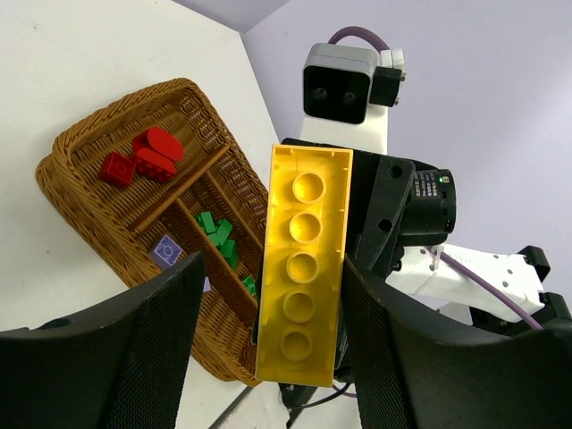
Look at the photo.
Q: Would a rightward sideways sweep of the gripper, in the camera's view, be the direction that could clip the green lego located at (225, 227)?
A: No.
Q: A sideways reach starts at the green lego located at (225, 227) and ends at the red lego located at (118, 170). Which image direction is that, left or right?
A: Left.
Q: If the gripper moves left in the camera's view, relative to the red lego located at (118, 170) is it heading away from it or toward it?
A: Toward it.
